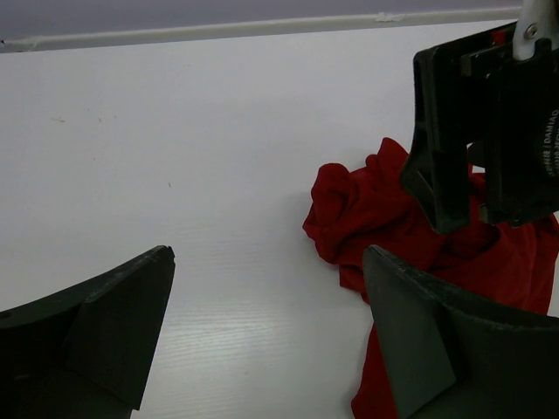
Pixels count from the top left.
the red cloth at (362,209) from gripper fingertips ... 0.183 m
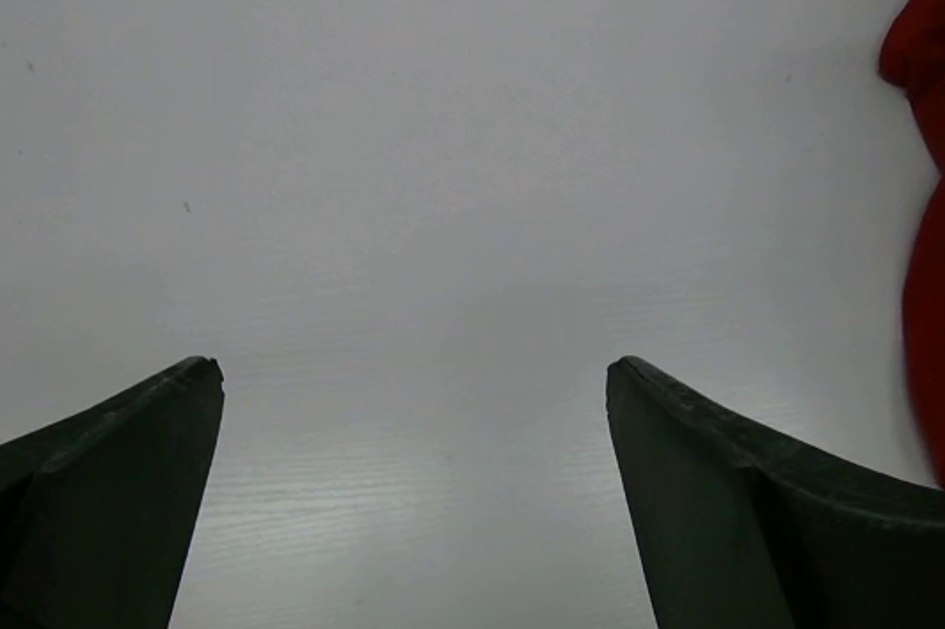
the red cloth at (944,50) from gripper fingertips ... 0.412 m
